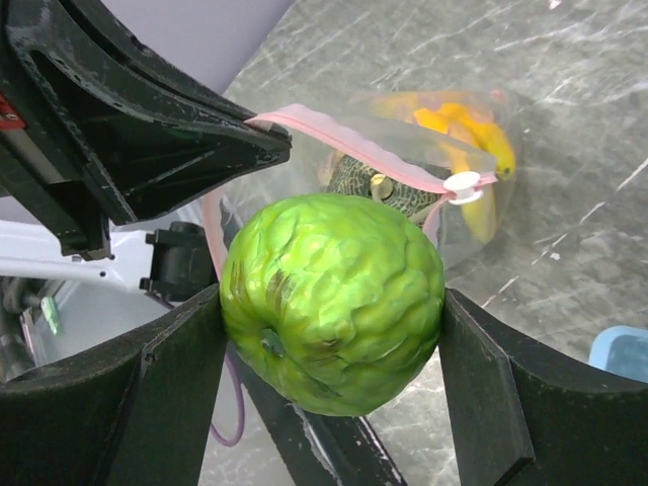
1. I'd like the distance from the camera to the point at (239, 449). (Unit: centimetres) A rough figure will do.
55 cm, roughly.
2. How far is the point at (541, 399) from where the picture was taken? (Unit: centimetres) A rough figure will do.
Close to 7 cm.
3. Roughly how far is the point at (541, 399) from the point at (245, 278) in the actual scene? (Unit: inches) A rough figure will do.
Straight line: 3 in.
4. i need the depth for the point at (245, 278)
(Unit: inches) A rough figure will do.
It's 5 in away.
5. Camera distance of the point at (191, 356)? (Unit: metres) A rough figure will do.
That's 0.11 m.
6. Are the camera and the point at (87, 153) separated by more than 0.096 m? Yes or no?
Yes.
